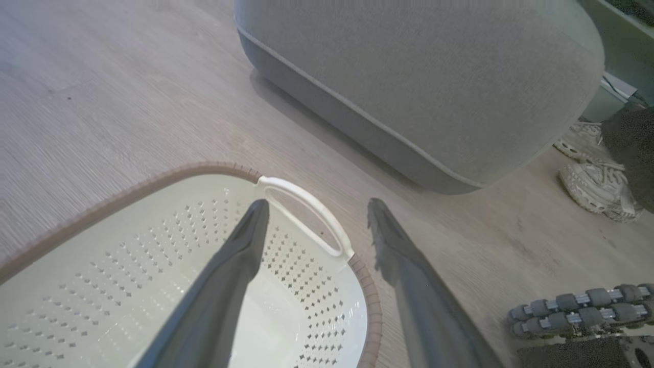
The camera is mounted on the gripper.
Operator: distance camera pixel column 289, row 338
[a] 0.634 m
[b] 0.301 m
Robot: [b]
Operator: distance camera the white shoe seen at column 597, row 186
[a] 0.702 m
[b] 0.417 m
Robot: [a]
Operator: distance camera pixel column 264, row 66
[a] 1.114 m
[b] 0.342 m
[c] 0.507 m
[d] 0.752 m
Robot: [c]
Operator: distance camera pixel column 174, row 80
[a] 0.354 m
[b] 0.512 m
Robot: [b]
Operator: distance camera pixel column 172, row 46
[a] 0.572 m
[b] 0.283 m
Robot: [a]
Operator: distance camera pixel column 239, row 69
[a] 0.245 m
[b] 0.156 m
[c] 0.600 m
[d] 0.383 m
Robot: [c]
